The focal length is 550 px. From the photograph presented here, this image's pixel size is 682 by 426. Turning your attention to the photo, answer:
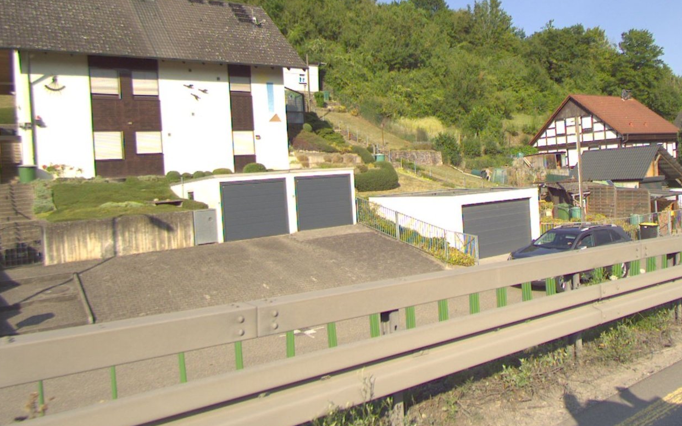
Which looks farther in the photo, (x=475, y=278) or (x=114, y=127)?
(x=114, y=127)

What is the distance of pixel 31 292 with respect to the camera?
15622 millimetres

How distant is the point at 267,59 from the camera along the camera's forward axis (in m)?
29.5

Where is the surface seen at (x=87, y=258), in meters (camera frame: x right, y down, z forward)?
(-7.90, 1.35, 18.32)

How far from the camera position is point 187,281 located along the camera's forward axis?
54.5 ft

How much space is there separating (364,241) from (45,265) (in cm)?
1025

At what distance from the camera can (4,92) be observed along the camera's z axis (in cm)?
3402

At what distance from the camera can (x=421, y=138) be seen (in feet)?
149

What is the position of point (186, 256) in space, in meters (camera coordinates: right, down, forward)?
(-4.99, 1.36, 18.66)

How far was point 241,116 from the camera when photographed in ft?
97.2

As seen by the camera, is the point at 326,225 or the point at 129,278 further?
the point at 326,225

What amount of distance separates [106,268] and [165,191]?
26.1ft

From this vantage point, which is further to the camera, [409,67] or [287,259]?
[409,67]

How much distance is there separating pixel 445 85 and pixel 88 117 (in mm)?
48240

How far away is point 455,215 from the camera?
20.7m

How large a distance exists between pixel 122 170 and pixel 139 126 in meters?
2.15

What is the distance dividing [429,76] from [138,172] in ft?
136

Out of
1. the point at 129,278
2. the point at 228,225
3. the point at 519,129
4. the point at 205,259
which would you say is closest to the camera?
the point at 129,278

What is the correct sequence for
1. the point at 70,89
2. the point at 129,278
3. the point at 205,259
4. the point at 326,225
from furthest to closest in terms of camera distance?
1. the point at 70,89
2. the point at 326,225
3. the point at 205,259
4. the point at 129,278

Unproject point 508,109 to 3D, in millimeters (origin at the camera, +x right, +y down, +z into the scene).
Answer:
(21172, -12531, 66284)

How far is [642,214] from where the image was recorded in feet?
84.5

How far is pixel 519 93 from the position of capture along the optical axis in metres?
71.8

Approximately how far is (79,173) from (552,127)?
3998cm
